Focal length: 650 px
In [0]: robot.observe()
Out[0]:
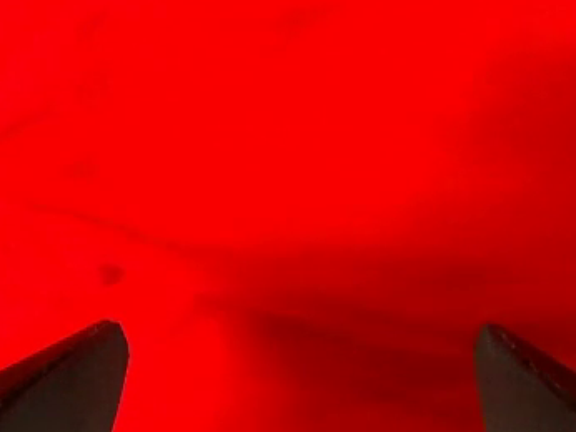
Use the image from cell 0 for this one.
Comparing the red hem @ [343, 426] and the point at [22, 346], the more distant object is the point at [22, 346].
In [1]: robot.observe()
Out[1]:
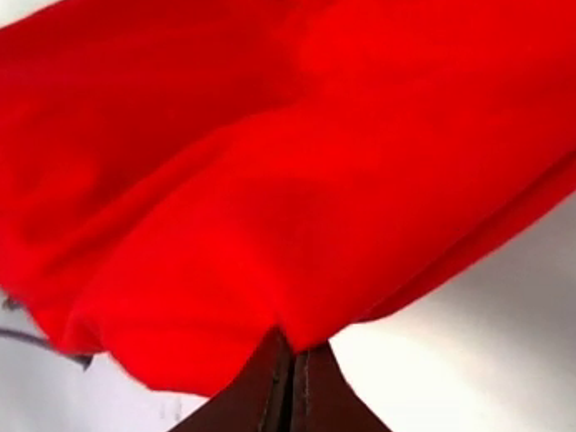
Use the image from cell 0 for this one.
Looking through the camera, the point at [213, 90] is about 179 mm away.
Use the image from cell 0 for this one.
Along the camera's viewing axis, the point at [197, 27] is 176 mm out.
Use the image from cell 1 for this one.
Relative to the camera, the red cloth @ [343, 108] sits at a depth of 259 mm.
